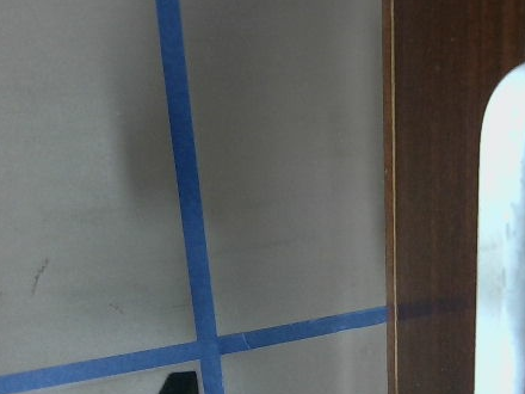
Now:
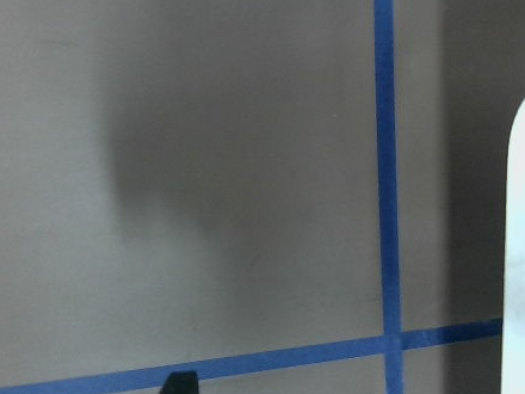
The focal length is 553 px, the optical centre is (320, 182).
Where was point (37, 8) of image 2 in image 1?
out of view
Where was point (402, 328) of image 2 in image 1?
[218, 333]
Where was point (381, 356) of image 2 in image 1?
[196, 362]
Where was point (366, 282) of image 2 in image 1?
[172, 287]
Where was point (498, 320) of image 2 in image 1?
[323, 319]
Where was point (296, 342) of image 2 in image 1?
[97, 353]
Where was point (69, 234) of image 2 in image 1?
out of view
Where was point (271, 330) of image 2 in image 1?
[66, 342]
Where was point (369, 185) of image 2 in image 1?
[166, 186]
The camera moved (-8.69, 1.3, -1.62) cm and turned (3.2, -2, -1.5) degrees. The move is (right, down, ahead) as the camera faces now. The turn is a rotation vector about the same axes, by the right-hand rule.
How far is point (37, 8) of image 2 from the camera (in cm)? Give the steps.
In image 1: out of view, so can't triangulate
Depth: about 22.9 cm
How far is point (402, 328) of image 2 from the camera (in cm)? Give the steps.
In image 1: (218, 333)
Lens distortion: small
With the camera's turn undone = (218, 333) rotated by (-3.2, 2, 1.5) degrees = (232, 363)
Parallax in x = 232 - 402 = -170 px
Pixels from centre = 232 - 320 = -88 px
Depth = (focal length * move right - pixels from centre * move ahead) / parallax = (553 * (-8.69) - (-88) * (-1.62)) / (-170) = (-4805.57 - 142.56) / (-170) = -4948.13 / (-170) = 29.1 cm
